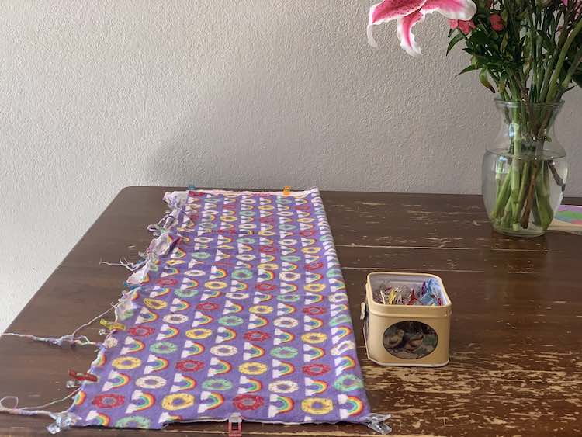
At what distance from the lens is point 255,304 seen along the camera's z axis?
1.02 meters

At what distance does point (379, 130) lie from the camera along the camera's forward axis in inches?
64.8

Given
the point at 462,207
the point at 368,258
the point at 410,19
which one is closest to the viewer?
the point at 410,19

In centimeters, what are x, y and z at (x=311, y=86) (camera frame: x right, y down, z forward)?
(4, -29, 162)

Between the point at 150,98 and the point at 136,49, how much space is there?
11 centimetres

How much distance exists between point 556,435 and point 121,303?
22.0 inches

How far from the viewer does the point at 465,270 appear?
1179mm

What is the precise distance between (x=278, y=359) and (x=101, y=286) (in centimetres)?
33

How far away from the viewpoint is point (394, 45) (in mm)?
1602

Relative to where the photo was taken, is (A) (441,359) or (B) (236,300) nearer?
(A) (441,359)

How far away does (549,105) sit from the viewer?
1222 millimetres

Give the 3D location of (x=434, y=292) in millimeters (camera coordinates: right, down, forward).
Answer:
(179, 92, 933)

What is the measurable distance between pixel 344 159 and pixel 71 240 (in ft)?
2.17

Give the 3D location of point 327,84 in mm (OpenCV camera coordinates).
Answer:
(80, -289, 1620)

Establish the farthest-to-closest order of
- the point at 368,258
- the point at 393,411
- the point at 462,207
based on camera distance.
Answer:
the point at 462,207 > the point at 368,258 > the point at 393,411

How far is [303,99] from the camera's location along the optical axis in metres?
1.63

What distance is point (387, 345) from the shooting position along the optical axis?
2.85 ft

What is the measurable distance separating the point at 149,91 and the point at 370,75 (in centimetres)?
48

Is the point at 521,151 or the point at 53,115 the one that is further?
the point at 53,115

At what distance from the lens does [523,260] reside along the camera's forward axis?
1.22 meters

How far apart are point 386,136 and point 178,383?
98cm

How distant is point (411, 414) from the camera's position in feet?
2.51
